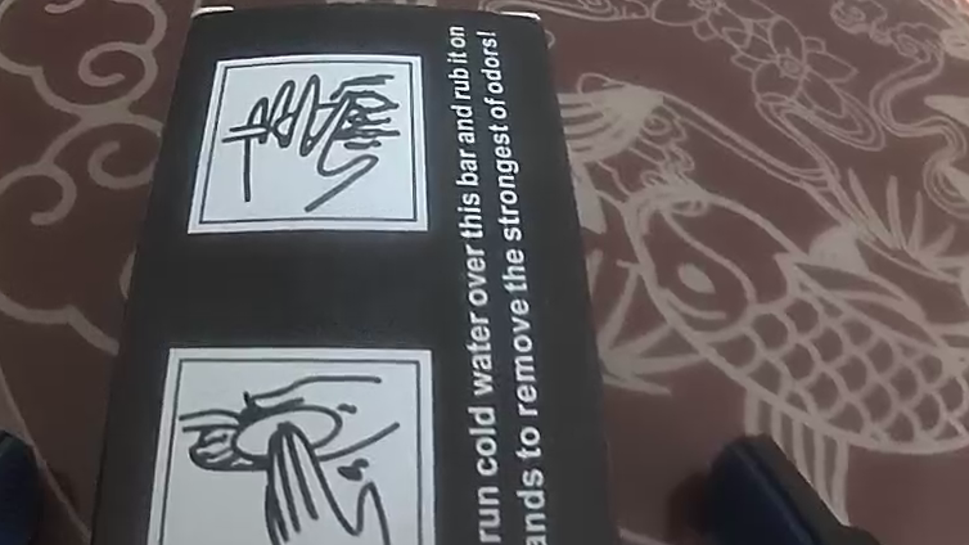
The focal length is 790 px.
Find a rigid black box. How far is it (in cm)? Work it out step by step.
Location: (356, 372)
Edge pixels: (116, 367), (598, 367)
Size in pixels = 598 - 116 = 482 px
Physical size ≈ 5.5 cm
Distance from the camera = focal length × physical size / size in pixels = 790 × 5.5 / 482 = 9.0 cm
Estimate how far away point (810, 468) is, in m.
0.11
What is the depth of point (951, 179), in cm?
14.5
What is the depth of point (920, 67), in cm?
16.6
